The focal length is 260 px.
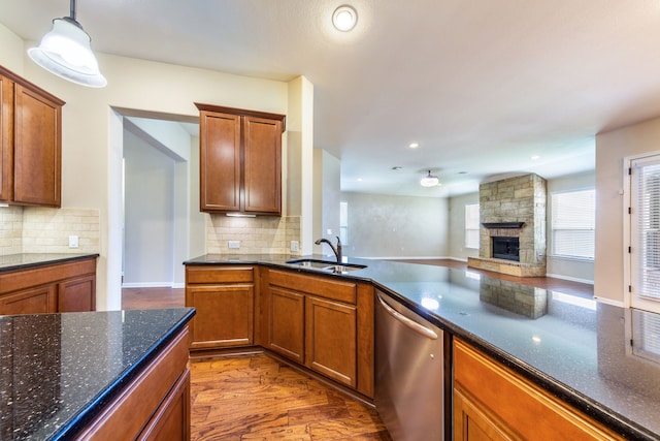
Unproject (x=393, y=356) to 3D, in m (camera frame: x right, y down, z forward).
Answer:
(0.35, 0.75, 1.45)

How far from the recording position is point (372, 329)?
173cm

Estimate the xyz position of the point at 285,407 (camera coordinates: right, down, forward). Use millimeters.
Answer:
(-304, 1264, 1785)

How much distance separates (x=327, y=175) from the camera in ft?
17.4

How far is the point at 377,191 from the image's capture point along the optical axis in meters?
9.81

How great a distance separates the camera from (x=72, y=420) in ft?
1.39

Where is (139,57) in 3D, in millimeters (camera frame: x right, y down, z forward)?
(-1838, -1574, 2547)

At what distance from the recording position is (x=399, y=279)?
167 centimetres

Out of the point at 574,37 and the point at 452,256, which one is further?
the point at 452,256

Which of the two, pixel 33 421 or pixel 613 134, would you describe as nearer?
pixel 33 421

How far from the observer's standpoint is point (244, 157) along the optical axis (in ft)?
8.88

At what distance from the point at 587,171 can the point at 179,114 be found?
797 centimetres

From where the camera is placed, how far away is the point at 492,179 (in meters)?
7.57

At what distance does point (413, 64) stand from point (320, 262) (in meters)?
2.08

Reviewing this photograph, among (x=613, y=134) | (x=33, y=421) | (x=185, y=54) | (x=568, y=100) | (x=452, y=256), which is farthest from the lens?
(x=452, y=256)

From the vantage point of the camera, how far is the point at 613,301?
392 cm

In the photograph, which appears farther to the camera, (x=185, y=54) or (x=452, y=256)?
(x=452, y=256)

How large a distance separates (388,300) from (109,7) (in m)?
2.85

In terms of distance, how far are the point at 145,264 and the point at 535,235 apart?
8.66 m

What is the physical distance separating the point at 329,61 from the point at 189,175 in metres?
3.63

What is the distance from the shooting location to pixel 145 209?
16.4 ft

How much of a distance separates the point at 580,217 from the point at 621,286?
9.43 feet

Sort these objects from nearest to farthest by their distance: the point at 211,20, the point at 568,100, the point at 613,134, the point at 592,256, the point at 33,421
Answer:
the point at 33,421
the point at 211,20
the point at 568,100
the point at 613,134
the point at 592,256
